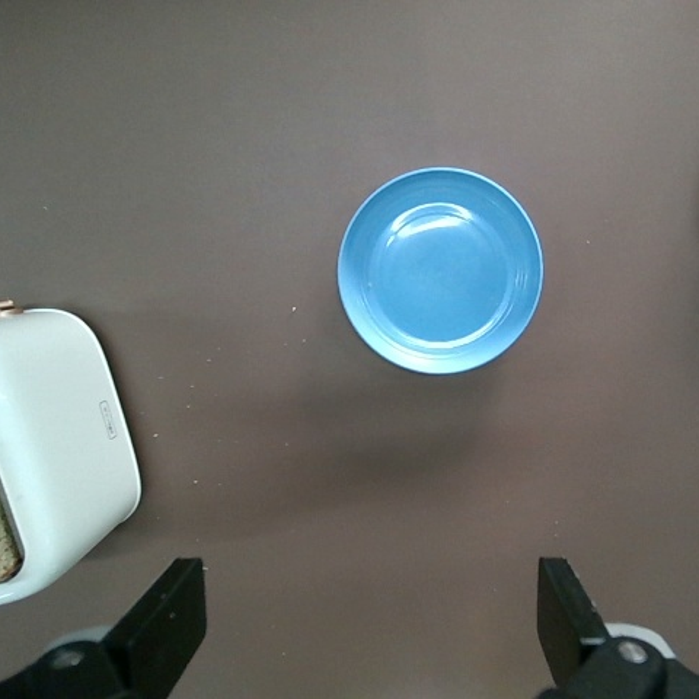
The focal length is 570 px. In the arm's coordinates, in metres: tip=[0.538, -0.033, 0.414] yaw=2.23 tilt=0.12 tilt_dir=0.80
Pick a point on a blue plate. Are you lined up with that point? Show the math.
Blue plate: pixel (441, 270)
Going straight down, the gripper lands at: (392, 335)
Offset right in the image: about 0.051 m
Offset up in the image: about 0.063 m
Image right, in the arm's axes = (cos(yaw), sin(yaw)) = (cos(2.23), sin(2.23)) = (-0.612, 0.790)
Image up, in the arm's axes = (-sin(yaw), cos(yaw)) = (-0.790, -0.612)
Move = offset right * image right + offset up * image up = 0.051 * (-0.612, 0.790) + 0.063 * (-0.790, -0.612) = (-0.081, 0.002) m
Goal = tip + move = (0.538, -0.033) + (-0.081, 0.002) = (0.457, -0.031) m
Distance to move = sqrt((-0.081)^2 + 0.002^2) = 0.081 m
Lined up (within 0.02 m)? 0.081 >= 0.02, so no
